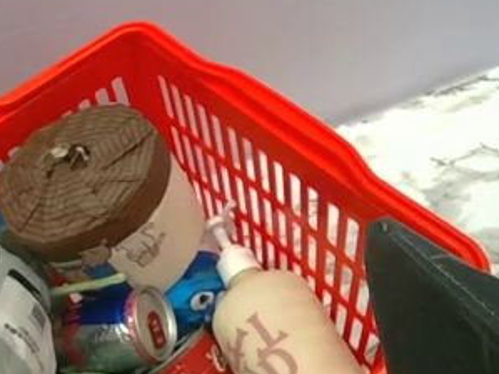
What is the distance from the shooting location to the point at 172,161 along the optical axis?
1.451ft

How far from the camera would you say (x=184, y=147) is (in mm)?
525

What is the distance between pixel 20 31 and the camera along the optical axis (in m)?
0.494

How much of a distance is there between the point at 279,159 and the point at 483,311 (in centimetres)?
32.3

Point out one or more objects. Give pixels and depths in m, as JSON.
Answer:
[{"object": "basket", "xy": [235, 100], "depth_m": 0.423}, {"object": "brown-topped tub", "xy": [85, 184], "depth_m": 0.404}, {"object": "lotion bottle", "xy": [277, 359], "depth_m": 0.424}]

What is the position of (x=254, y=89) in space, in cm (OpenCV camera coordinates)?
(0.3, -6.3, 41.9)

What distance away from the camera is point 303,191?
0.415 m

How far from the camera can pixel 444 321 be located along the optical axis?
10.4 centimetres

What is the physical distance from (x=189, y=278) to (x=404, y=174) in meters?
0.276

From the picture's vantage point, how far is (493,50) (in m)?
0.727

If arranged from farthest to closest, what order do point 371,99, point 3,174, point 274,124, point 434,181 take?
point 371,99 → point 434,181 → point 3,174 → point 274,124

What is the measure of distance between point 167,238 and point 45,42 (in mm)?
195

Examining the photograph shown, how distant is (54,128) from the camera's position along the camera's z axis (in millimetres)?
450

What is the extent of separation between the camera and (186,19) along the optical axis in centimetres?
54.6

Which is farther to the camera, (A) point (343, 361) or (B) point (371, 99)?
(B) point (371, 99)

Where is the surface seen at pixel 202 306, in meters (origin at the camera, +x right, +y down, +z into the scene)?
(-0.035, 0.087, 0.483)

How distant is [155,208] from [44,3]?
7.55 inches

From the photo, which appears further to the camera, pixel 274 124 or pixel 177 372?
pixel 177 372
